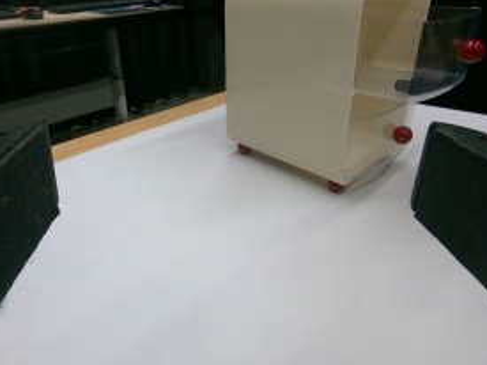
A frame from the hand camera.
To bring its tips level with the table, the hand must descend 152 mm.
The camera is 202 mm above the table.
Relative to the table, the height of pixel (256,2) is 172 mm.
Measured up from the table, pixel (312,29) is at 152 mm.
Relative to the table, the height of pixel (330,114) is 81 mm.
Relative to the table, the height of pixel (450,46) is 142 mm.
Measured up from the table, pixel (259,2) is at 172 mm.
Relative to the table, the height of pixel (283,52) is 129 mm.
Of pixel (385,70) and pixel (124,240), pixel (124,240) is lower.
